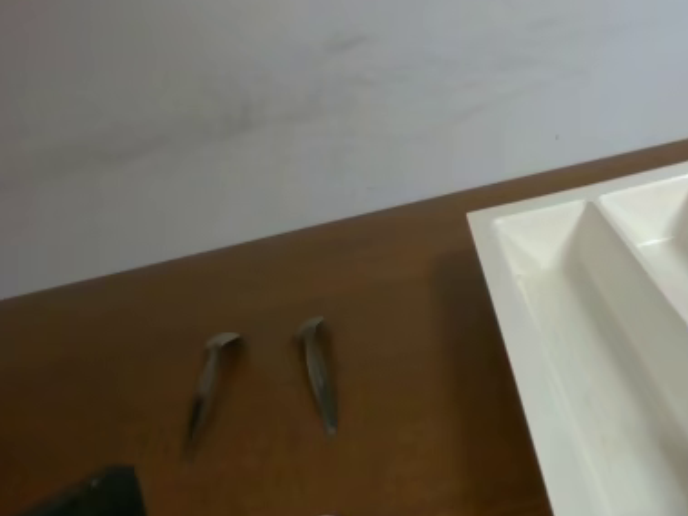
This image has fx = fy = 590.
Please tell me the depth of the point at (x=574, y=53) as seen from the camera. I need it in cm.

54.6 centimetres

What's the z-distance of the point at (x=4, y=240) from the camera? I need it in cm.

67.7 centimetres

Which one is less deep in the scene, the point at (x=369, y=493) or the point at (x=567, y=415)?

the point at (x=567, y=415)

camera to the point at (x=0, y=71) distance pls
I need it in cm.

60.0 centimetres

